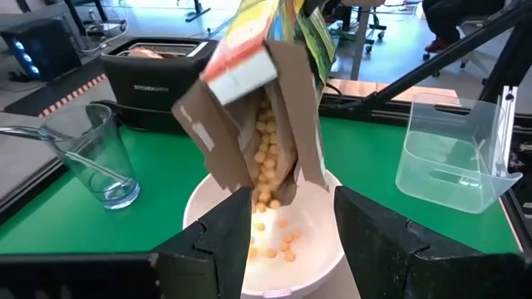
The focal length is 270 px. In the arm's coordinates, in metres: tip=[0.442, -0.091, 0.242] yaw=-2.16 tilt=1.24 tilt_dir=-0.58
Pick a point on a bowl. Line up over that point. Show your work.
Bowl: at (274, 248)
Where the gripper would land: below the picture
Gap right in the picture ≈ -0.008 m
Gap up in the picture ≈ 0.102 m
Picture right, in the arm's axes = (cos(yaw), sin(yaw)) = (cos(-2.16), sin(-2.16)) = (-0.556, -0.831)
Picture up, in the arm's axes = (-sin(yaw), cos(yaw)) = (0.831, -0.556)
Move = gap right * picture right + gap up * picture up = -0.008 * (-0.556, -0.831) + 0.102 * (0.831, -0.556) = (0.089, -0.050) m
Goal = tip + move = (0.442, -0.091) + (0.089, -0.050) = (0.531, -0.141) m
Distance to move = sqrt(0.089^2 + (-0.050)^2) = 0.102 m
Lined up before the move (within 0.02 m)? 0.102 >= 0.02, so no
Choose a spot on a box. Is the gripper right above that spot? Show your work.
Box: at (258, 75)
Where the gripper would land: below the picture
Gap right in the picture ≈ -0.016 m
Gap up in the picture ≈ 0.085 m
Picture right, in the arm's axes = (cos(yaw), sin(yaw)) = (cos(-2.16), sin(-2.16)) = (-0.556, -0.831)
Picture up, in the arm's axes = (-sin(yaw), cos(yaw)) = (0.831, -0.556)
Move = gap right * picture right + gap up * picture up = -0.016 * (-0.556, -0.831) + 0.085 * (0.831, -0.556) = (0.080, -0.034) m
Goal = tip + move = (0.442, -0.091) + (0.080, -0.034) = (0.522, -0.125) m
Distance to move = sqrt(0.080^2 + (-0.034)^2) = 0.087 m
Lined up (within 0.02 m)? 0.087 >= 0.02, so no
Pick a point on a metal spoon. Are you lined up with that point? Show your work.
Metal spoon: at (23, 131)
Where the gripper would land: below the picture
Gap right in the picture ≈ -0.291 m
Gap up in the picture ≈ 0.177 m
Picture right, in the arm's axes = (cos(yaw), sin(yaw)) = (cos(-2.16), sin(-2.16)) = (-0.556, -0.831)
Picture up, in the arm's axes = (-sin(yaw), cos(yaw)) = (0.831, -0.556)
Move = gap right * picture right + gap up * picture up = -0.291 * (-0.556, -0.831) + 0.177 * (0.831, -0.556) = (0.309, 0.143) m
Goal = tip + move = (0.442, -0.091) + (0.309, 0.143) = (0.751, 0.052) m
Distance to move = sqrt(0.309^2 + 0.143^2) = 0.340 m
Lined up (within 0.02 m)? 0.340 >= 0.02, so no
